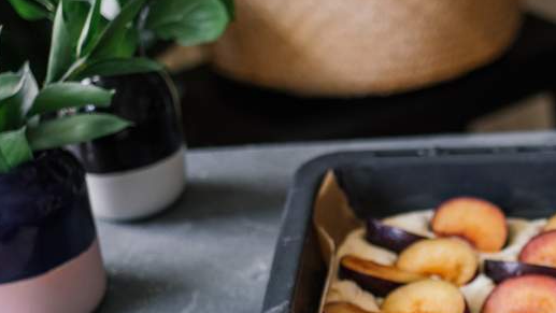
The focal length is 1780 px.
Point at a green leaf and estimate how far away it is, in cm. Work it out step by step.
Location: (73, 130)
Edge pixels: (29, 139), (129, 122)
Size in the image = √((129 - 29)² + (139 - 122)²) = 101 px
Real size ≈ 5.4 cm
Distance = focal length × real size / size in the image = 1780 × 5.4 / 101 = 95.2 cm
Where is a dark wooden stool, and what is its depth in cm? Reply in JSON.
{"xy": [397, 111], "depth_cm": 139.4}
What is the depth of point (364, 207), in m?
1.058
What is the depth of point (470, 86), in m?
1.436
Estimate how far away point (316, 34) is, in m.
1.337
